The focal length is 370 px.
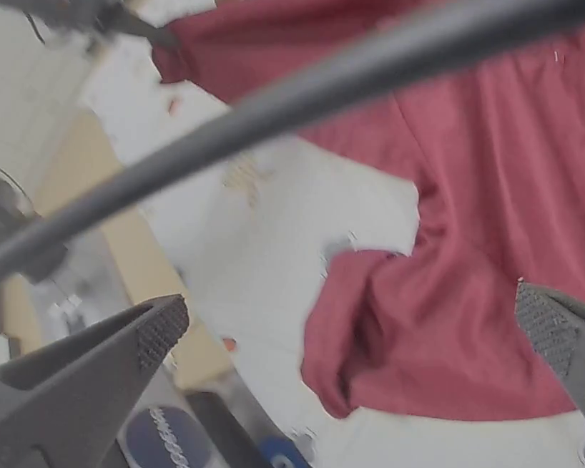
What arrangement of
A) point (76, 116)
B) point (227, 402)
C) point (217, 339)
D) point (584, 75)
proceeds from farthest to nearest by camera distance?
point (76, 116)
point (227, 402)
point (217, 339)
point (584, 75)

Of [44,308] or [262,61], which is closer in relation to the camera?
[262,61]

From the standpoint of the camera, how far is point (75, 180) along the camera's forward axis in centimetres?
209.8

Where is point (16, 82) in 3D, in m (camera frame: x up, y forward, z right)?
(0.887, 2.160, -1.956)

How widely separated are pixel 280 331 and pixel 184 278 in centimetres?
18.5

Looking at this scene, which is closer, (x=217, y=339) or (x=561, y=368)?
(x=561, y=368)

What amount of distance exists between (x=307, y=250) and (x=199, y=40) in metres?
0.25

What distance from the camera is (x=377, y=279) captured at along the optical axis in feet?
0.91

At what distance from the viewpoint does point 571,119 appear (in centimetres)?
22.7

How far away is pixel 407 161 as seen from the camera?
1.083 feet

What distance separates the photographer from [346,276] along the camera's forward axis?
0.29 metres

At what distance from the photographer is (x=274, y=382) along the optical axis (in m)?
0.39

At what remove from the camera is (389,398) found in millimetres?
254

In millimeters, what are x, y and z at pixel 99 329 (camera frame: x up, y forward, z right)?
(-23, 84, -43)

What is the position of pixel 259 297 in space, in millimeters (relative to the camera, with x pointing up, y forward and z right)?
(-70, 423, -37)

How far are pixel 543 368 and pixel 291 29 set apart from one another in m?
0.40

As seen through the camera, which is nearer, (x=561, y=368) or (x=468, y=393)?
(x=561, y=368)

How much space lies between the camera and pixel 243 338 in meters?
0.43

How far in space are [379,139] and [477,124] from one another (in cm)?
10.2

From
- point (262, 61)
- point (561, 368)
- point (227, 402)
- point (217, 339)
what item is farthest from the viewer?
point (227, 402)

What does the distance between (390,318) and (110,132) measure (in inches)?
32.35

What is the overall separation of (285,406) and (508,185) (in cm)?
29.1

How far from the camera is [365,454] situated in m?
0.31
